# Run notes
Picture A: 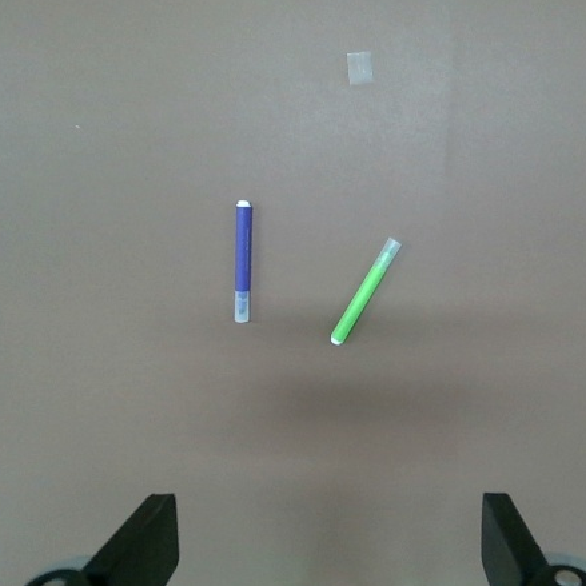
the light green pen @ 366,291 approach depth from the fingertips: 0.399 m
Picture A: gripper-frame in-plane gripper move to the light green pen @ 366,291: right 0.013 m / up 0.047 m
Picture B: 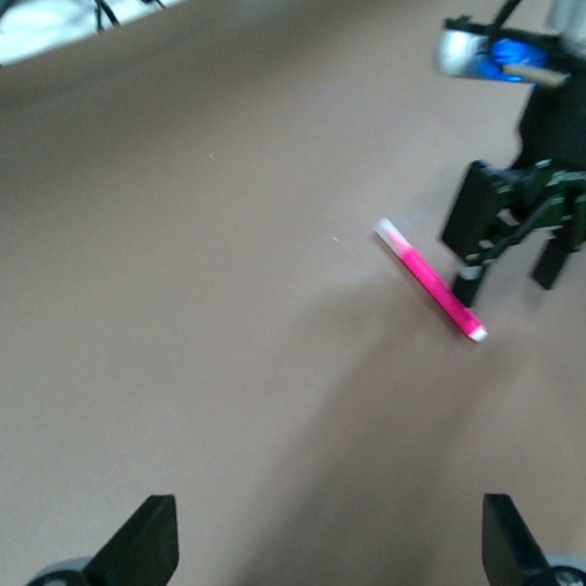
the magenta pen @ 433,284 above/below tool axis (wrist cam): up 0.059 m
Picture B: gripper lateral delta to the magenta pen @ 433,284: right 0.070 m
